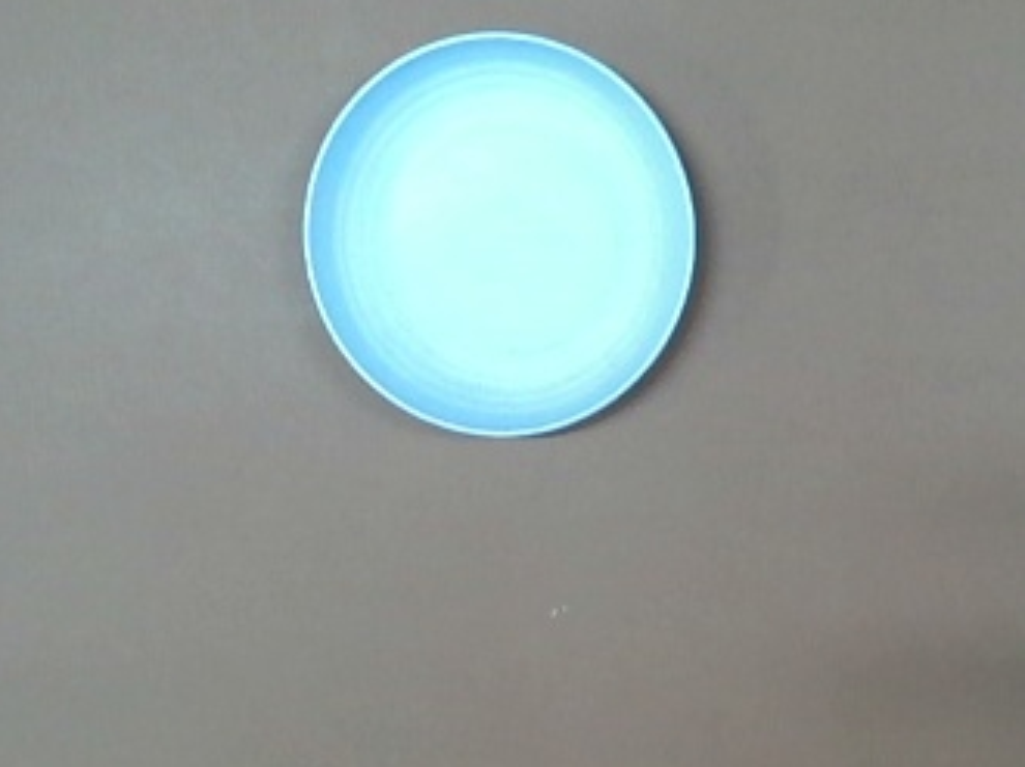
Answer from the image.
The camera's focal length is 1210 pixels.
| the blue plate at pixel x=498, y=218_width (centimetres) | 19.8 |
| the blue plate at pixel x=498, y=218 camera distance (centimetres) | 61.8 |
